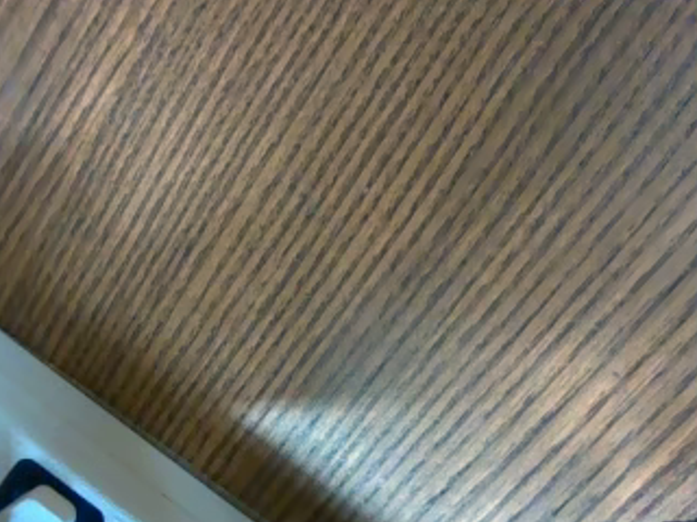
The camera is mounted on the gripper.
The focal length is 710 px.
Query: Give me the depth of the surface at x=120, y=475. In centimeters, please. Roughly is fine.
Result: About 11cm.
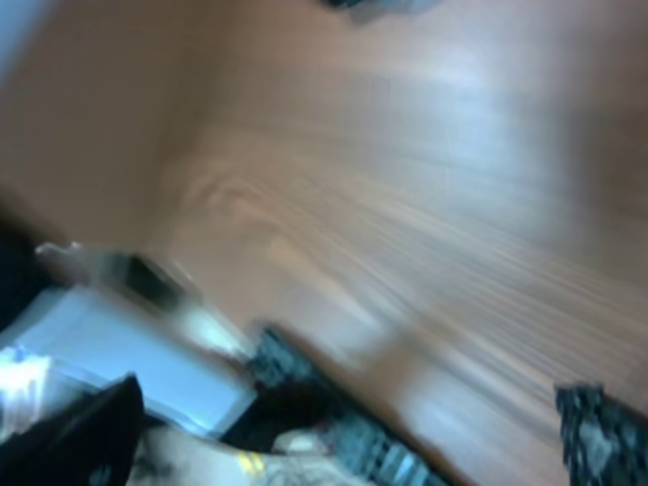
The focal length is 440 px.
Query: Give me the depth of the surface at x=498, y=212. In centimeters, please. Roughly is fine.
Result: About 40cm.
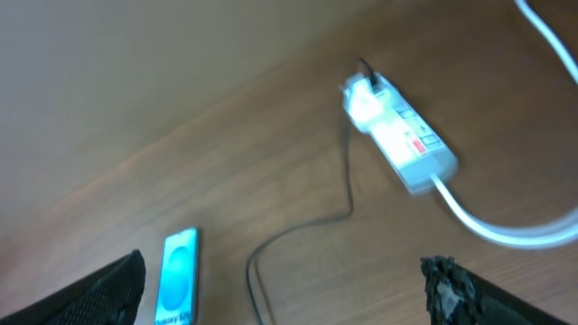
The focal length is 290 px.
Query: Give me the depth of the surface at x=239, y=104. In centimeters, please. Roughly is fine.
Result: About 63cm.
